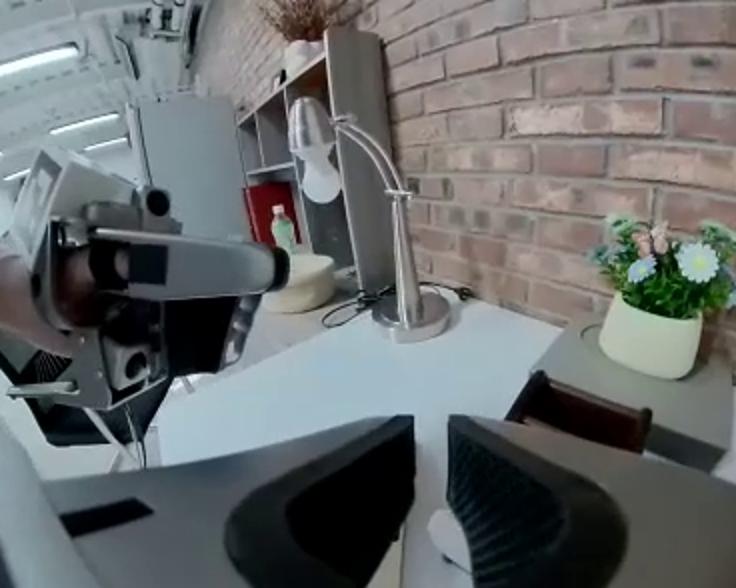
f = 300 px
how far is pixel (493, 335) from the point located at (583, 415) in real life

around 286 mm

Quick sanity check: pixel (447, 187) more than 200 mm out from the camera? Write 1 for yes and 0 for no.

1

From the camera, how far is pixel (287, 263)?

around 157 mm

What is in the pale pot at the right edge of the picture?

Flowers with green leaves

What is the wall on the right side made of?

Reddish brick

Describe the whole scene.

A white table stands beside a brick wall in an indoor room, with a metal desk lamp and a pot of flowers near the wall. Dark gripper fingers show at the bottom, and another mechanical gripper device is on the left. Shelves and ceiling lights are visible in the background.

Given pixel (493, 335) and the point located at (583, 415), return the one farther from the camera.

pixel (493, 335)

